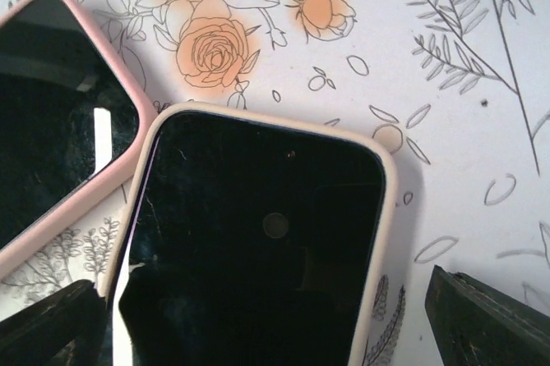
From the tips of the fingers, how far is it to the phone case near <76, 205>? [millimeters] Answer in JSON.
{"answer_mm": 70}

From the tips of the fingers, how far is it to the half-out phone near <252, 236>? [millimeters] Answer in JSON.
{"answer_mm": 17}

